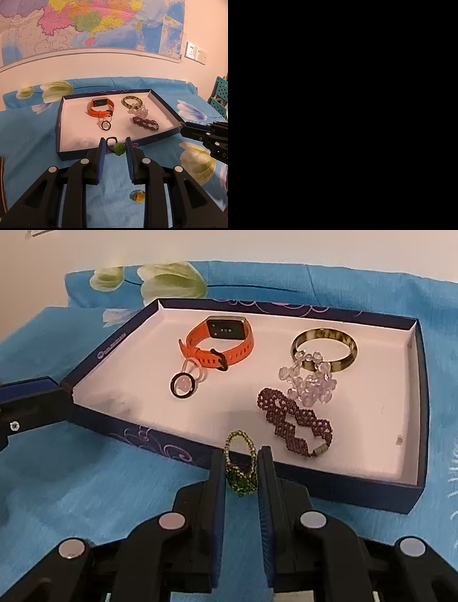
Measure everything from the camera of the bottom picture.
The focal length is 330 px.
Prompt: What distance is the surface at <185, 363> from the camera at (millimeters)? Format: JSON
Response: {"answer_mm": 298}

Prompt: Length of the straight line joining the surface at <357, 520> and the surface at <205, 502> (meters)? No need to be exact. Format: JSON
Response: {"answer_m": 0.13}

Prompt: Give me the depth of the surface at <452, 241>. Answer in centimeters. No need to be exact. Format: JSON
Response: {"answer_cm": 25}

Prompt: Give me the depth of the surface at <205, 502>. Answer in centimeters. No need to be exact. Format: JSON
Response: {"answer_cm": 9}

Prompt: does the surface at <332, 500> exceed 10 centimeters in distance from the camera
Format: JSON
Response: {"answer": true}

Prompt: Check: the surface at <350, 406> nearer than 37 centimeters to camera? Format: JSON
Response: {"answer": true}

